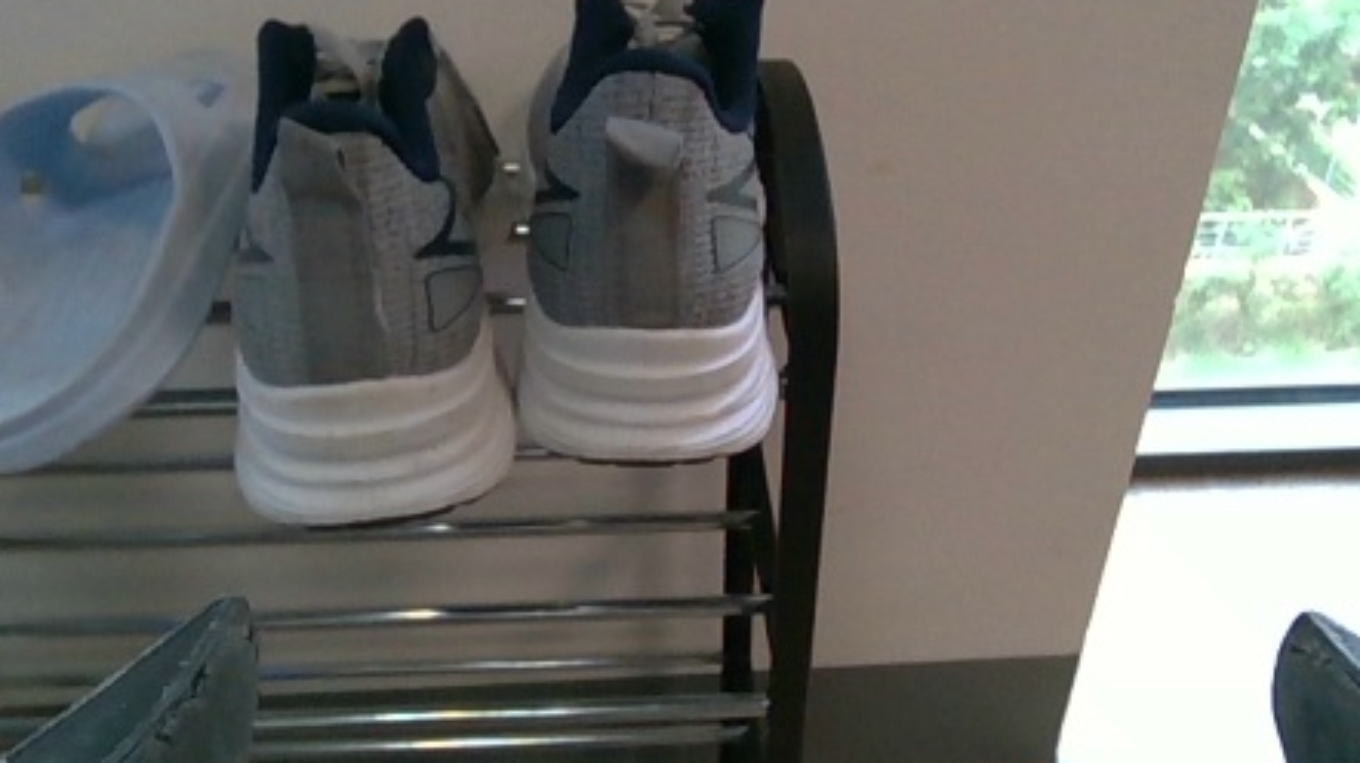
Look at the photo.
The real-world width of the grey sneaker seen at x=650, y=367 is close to 3 inches.
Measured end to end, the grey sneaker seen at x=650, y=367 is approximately 5 inches.
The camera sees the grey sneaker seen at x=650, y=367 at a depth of 13 inches.
